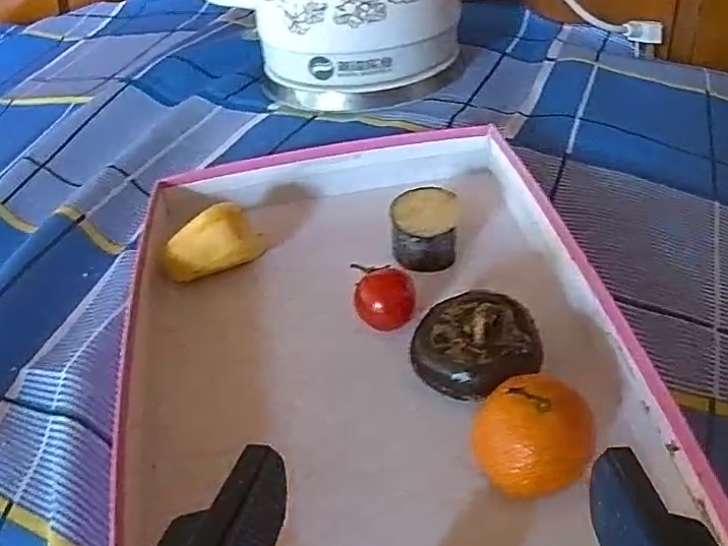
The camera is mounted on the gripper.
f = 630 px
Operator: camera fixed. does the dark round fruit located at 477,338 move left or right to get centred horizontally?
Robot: left
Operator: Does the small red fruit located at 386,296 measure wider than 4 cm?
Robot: no
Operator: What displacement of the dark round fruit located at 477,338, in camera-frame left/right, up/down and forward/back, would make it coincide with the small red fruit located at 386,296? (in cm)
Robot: left: 3.5 cm, up: 1.5 cm and forward: 2.4 cm
